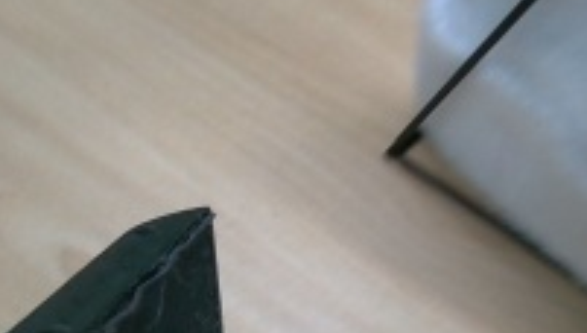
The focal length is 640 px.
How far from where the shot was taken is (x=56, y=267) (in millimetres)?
247

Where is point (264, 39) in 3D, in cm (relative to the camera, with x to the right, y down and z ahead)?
(-1.2, -6.2, 32.5)

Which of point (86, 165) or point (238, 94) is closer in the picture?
point (86, 165)

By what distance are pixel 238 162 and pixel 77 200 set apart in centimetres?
6.2

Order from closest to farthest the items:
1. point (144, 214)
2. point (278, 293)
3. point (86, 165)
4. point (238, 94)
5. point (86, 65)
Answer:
point (278, 293), point (144, 214), point (86, 165), point (238, 94), point (86, 65)

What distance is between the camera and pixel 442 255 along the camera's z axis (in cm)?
22.9

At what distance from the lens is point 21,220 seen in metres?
0.263

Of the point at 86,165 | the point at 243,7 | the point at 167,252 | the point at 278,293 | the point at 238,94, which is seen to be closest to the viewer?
the point at 167,252

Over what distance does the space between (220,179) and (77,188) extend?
0.055 meters

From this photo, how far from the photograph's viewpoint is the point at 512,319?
0.682ft

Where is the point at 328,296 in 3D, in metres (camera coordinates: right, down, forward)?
(0.013, 0.046, 0.224)

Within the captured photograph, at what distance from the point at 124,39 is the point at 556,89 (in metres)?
0.220

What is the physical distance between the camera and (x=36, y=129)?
0.971 feet

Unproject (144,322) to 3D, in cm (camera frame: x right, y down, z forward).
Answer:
(-1.7, 1.8, 7.7)

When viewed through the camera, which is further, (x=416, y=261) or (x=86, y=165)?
(x=86, y=165)

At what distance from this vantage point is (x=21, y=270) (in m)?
0.248

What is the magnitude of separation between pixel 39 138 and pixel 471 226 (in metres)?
0.184

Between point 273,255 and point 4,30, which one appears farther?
point 4,30

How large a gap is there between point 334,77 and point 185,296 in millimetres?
224

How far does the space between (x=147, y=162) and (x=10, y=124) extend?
67 millimetres

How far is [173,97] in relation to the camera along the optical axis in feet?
0.992

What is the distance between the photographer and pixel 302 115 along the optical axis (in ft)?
0.940

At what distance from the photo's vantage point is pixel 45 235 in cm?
25.7
